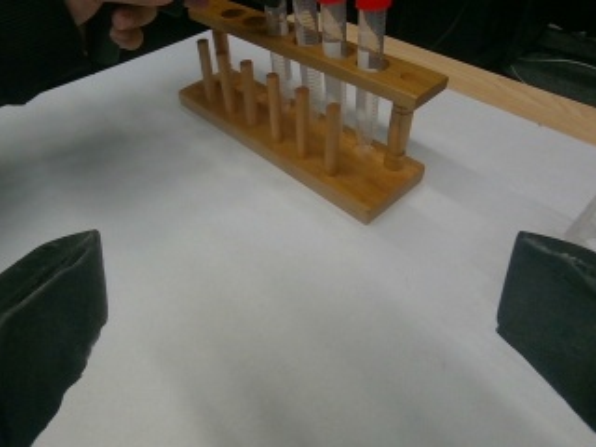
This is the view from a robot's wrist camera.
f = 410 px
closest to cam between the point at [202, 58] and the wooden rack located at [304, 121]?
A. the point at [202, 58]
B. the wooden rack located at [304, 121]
B

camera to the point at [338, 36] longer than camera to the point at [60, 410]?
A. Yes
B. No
A

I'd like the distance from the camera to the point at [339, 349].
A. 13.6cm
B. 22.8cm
B

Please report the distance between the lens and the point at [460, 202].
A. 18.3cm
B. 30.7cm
B

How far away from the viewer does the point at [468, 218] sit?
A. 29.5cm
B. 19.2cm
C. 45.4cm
A

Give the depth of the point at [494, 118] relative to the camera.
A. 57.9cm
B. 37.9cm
B

